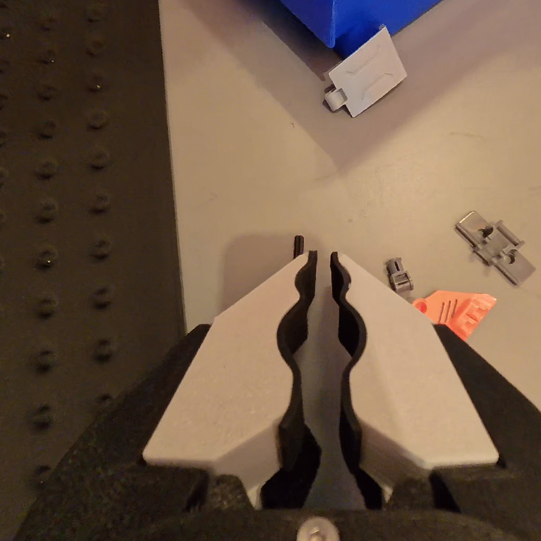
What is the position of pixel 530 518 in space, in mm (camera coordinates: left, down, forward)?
(-40, 38, 48)

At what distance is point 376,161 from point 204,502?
0.536 feet

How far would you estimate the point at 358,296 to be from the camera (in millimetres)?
103

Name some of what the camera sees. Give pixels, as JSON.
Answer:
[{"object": "black pin", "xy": [298, 244]}]

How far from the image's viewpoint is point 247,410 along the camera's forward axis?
0.072 meters

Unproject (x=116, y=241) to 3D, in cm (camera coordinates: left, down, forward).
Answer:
(6.4, -1.1, 17.0)

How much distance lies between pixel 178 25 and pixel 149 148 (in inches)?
3.50

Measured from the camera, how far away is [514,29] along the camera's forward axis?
0.608 feet

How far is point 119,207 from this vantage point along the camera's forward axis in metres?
0.175

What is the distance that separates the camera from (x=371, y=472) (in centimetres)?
6.9

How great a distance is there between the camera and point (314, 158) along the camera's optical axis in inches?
7.31

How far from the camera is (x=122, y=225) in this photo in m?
0.172

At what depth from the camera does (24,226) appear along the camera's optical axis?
179 millimetres
